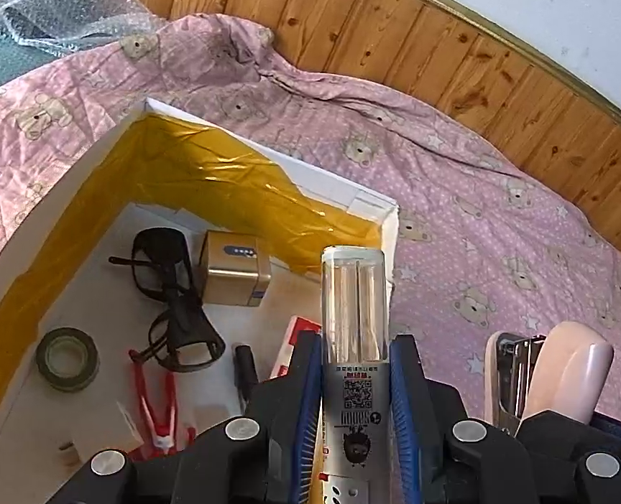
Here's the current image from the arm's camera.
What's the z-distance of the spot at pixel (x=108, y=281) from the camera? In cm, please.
33.8 cm
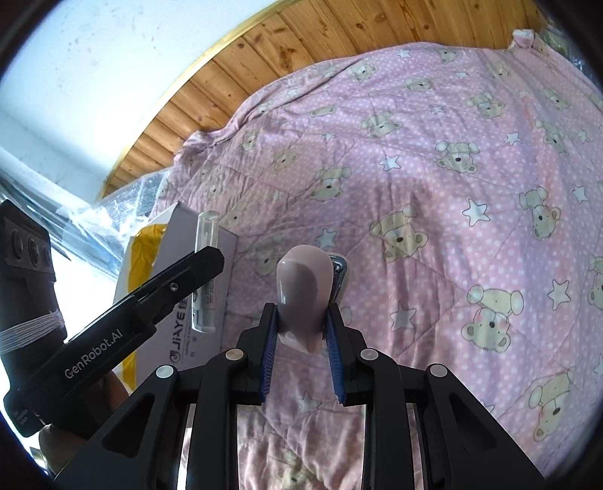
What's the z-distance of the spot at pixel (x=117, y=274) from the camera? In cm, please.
89.4 cm
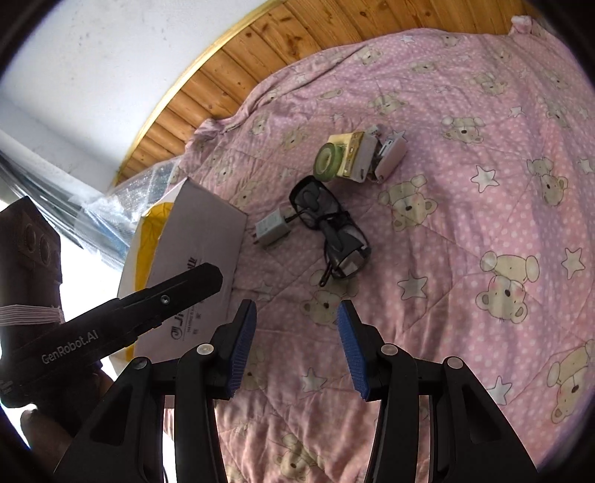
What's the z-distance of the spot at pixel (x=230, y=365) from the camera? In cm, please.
7.2 cm
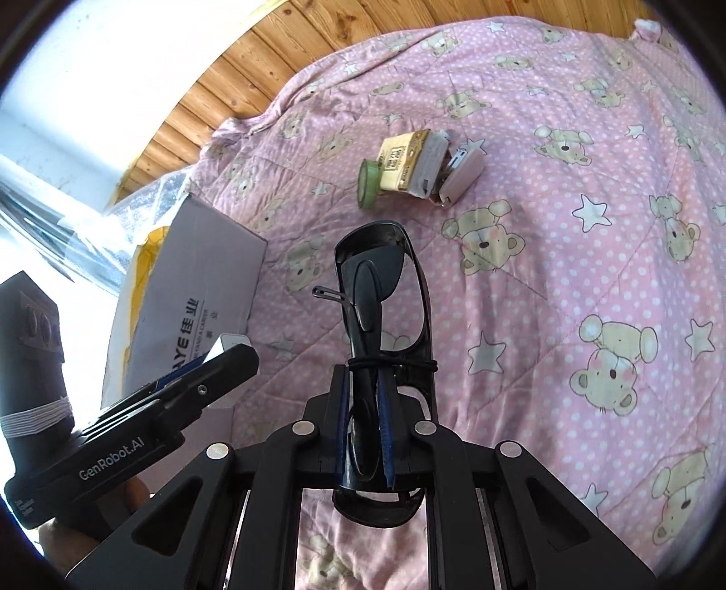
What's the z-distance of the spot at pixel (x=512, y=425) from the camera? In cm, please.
13.7 cm
